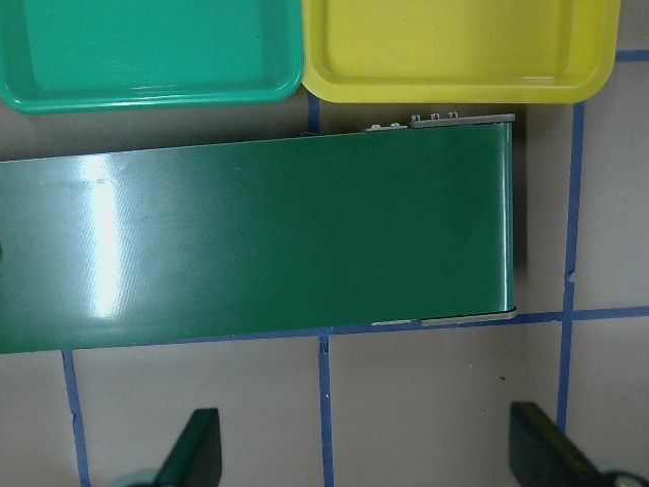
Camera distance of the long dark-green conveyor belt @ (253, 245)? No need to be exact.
approximately 0.37 meters
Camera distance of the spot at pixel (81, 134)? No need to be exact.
approximately 0.42 meters
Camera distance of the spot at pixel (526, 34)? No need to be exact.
approximately 0.41 meters
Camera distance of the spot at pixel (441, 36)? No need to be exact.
approximately 0.40 meters
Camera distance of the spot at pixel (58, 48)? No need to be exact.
approximately 0.40 meters
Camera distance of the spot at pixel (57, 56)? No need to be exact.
approximately 0.40 meters
